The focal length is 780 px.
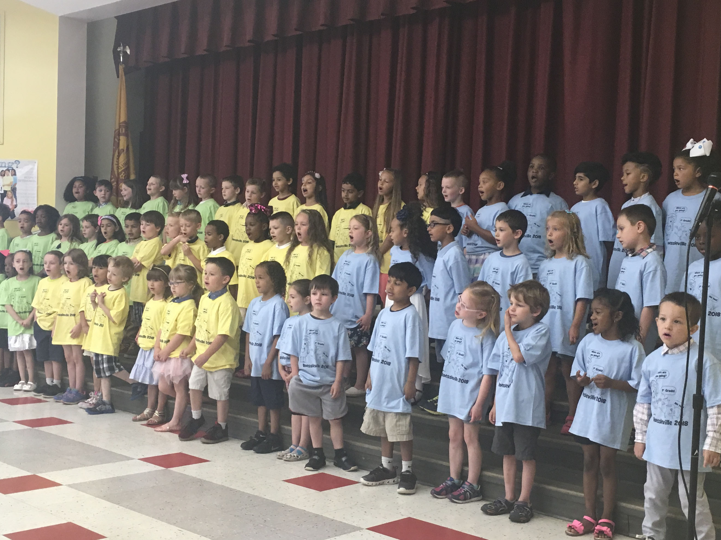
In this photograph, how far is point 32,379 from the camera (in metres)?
6.14

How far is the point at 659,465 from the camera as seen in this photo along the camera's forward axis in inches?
111

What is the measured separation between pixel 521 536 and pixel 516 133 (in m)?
3.17

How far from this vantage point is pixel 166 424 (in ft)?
16.2

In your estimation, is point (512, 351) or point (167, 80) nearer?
point (512, 351)

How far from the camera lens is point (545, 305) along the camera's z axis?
134 inches

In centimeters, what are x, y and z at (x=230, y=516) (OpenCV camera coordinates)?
(-53, 101, 323)

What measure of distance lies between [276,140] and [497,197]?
2.99 m

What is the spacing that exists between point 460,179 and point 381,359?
1.40 meters

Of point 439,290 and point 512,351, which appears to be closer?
point 512,351

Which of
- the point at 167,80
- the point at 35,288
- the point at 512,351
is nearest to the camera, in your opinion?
the point at 512,351

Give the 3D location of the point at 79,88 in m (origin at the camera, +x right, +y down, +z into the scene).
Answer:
(-2.78, -1.81, 7.81)

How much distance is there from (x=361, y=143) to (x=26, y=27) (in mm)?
3685

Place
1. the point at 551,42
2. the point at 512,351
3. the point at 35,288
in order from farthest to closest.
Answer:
the point at 35,288
the point at 551,42
the point at 512,351

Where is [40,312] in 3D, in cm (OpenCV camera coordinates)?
(-243, 32, 597)

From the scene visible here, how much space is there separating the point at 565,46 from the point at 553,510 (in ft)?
10.3

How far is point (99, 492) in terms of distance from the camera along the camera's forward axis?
3490mm

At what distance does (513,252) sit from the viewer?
393cm

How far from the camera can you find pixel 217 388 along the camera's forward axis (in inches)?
183

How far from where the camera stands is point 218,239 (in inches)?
205

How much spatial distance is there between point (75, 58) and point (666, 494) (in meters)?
6.91

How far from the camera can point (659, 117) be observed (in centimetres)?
472

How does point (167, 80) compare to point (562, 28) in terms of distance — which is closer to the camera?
point (562, 28)
